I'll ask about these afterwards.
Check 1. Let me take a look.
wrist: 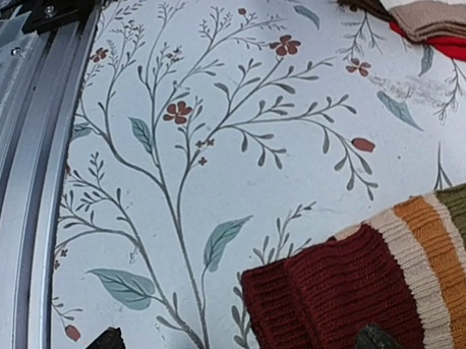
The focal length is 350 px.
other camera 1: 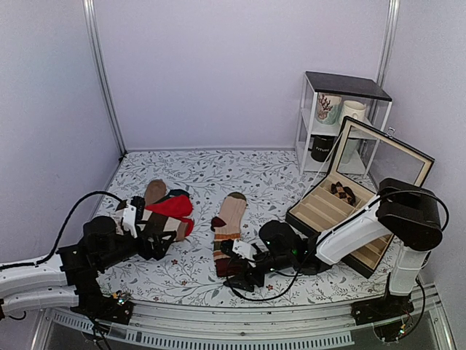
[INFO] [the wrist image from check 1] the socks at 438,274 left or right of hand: right
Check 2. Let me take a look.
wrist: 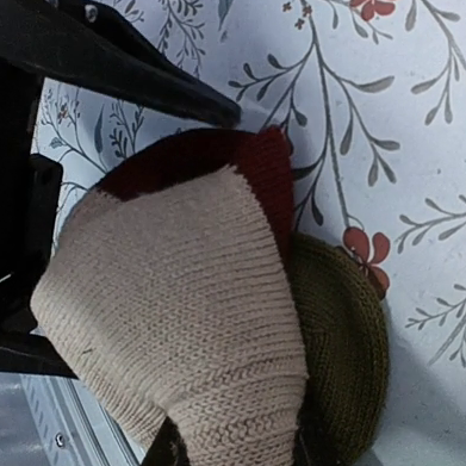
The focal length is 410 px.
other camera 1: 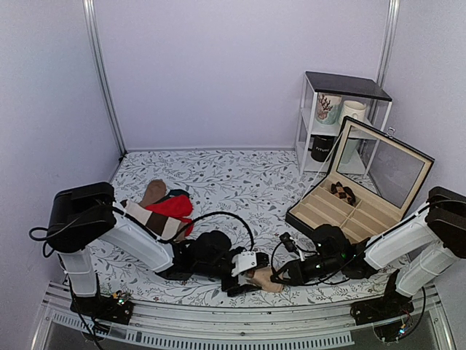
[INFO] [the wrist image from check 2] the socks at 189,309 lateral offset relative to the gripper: left by 1.1 cm
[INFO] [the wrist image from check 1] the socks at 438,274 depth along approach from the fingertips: 1.8 cm
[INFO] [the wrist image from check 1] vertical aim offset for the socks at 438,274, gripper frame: up by 0.7 cm
